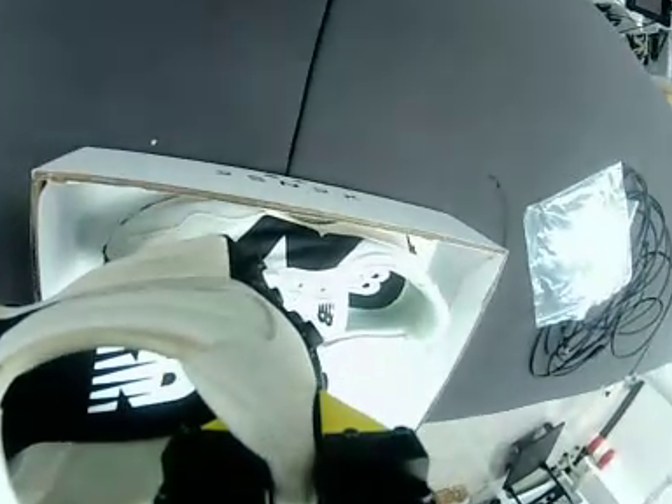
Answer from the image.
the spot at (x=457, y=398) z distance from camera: 21 in.
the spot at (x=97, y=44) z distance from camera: 9 in.
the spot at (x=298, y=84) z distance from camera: 12 in.
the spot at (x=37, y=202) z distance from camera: 7 in.
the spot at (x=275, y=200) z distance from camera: 9 in.
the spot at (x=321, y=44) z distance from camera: 11 in.
